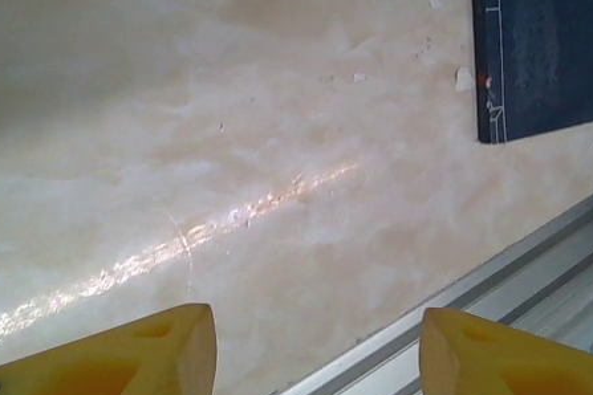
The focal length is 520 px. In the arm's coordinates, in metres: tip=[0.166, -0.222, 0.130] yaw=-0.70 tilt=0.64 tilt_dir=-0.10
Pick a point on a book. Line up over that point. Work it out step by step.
Book: pixel (561, 19)
Spot straight below the gripper: (153, 204)
Offset right in the image ≈ 0.213 m
Offset up in the image ≈ 0.080 m
Image right, in the arm's axes = (cos(yaw), sin(yaw)) = (cos(-0.70), sin(-0.70)) = (0.765, -0.644)
Image up, in the arm's axes = (-sin(yaw), cos(yaw)) = (0.644, 0.765)
Move = offset right * image right + offset up * image up = 0.213 * (0.765, -0.644) + 0.080 * (0.644, 0.765) = (0.214, -0.076) m
New position = tip + move = (0.166, -0.222) + (0.214, -0.076) = (0.380, -0.298) m
Length of the move = sqrt(0.214^2 + (-0.076)^2) = 0.227 m
Lined up to begin with (within 0.02 m)? 0.227 >= 0.02, so no
